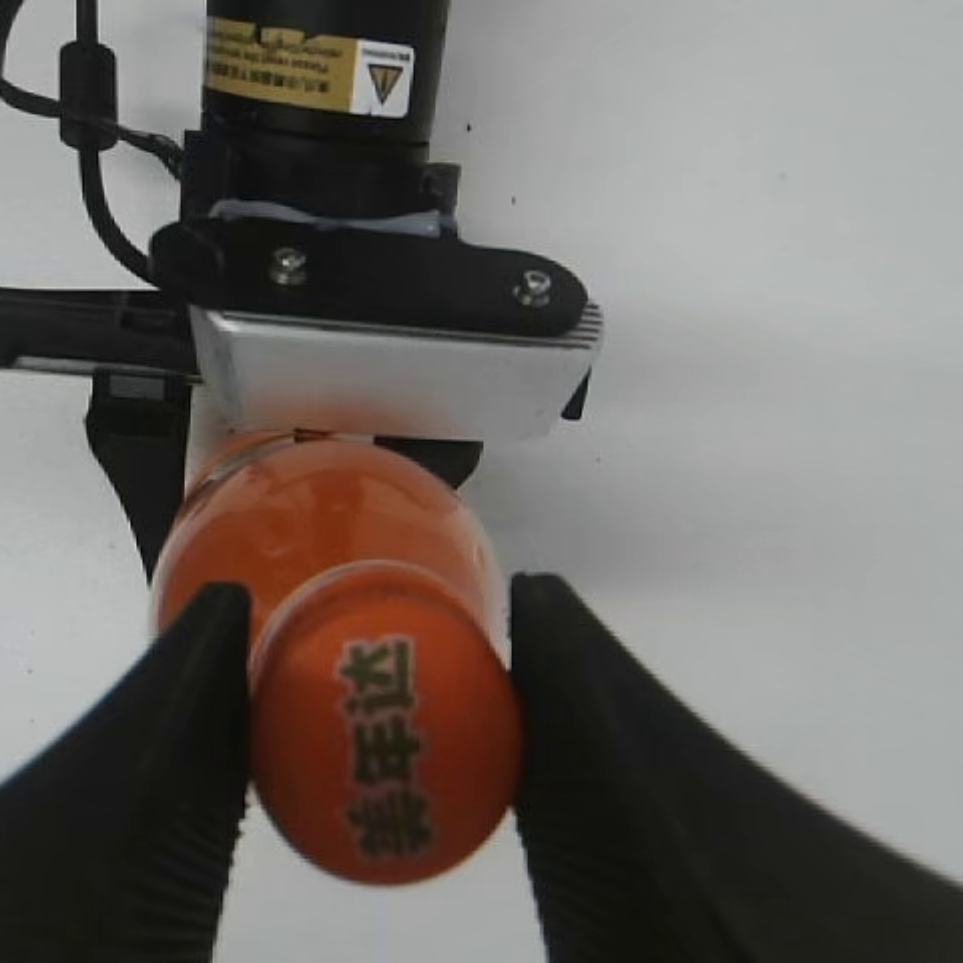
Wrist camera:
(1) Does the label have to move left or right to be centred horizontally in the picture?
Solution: right
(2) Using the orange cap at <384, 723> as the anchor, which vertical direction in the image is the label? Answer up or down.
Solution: up
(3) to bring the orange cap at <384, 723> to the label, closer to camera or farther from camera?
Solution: farther
